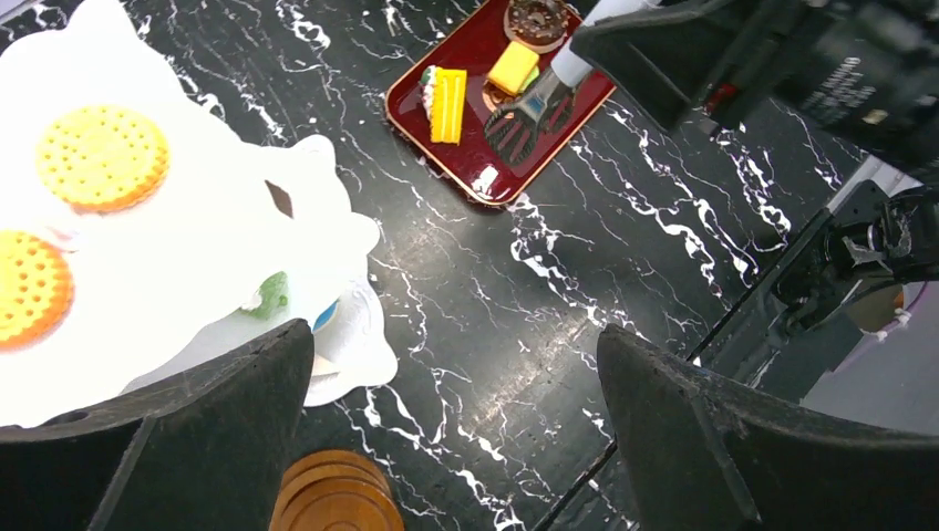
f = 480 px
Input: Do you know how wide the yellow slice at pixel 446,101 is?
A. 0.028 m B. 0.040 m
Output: B.
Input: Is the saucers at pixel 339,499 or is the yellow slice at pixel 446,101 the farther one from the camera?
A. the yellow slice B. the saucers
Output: A.
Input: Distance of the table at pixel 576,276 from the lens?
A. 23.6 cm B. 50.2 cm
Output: B.
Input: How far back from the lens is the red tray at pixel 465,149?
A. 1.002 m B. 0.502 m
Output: B.
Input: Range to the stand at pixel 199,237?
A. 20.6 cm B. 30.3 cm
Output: A.
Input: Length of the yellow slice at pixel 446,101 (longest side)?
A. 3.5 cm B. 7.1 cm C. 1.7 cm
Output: B.
